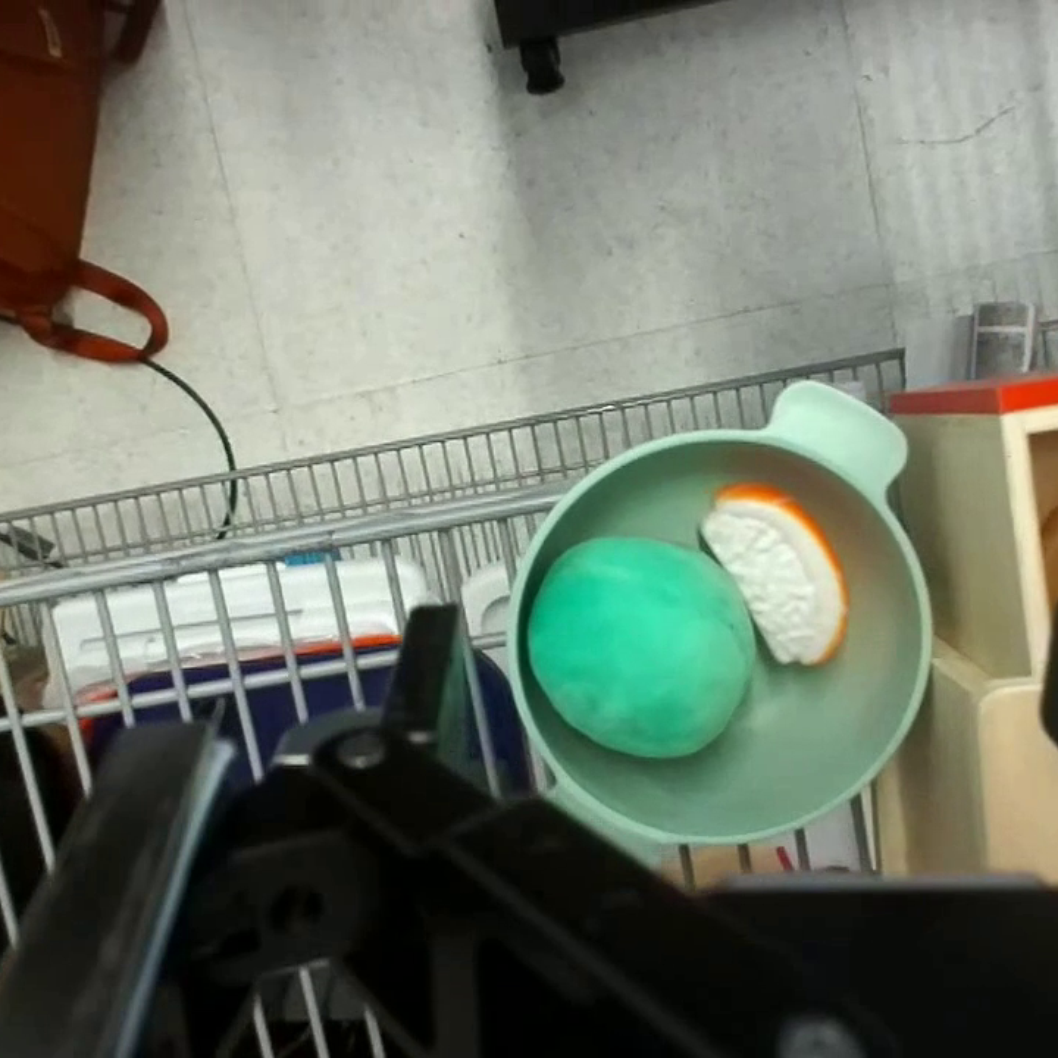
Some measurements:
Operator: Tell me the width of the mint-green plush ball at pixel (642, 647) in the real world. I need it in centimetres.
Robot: 6.4 cm
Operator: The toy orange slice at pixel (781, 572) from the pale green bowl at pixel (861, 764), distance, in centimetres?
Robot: 5.9 cm
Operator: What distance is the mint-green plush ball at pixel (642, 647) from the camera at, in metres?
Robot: 0.287 m
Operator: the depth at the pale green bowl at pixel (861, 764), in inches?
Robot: 12.1 in
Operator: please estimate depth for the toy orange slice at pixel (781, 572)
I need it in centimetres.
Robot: 31.5 cm
